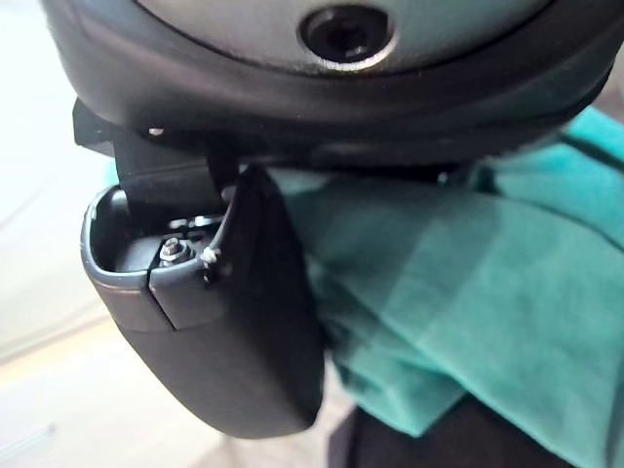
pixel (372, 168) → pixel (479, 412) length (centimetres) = 7.4
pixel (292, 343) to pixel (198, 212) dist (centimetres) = 3.9
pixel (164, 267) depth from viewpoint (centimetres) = 5.6
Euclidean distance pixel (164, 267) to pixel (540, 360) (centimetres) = 8.5
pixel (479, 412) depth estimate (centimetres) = 8.2
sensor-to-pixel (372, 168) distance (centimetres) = 7.7
